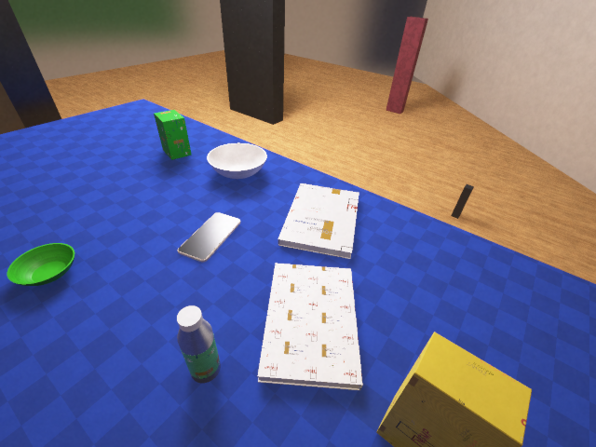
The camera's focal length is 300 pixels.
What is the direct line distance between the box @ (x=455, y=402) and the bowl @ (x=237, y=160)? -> approx. 85 centimeters
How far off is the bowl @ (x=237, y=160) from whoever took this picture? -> approx. 97 centimeters
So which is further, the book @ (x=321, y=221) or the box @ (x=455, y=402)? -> the book
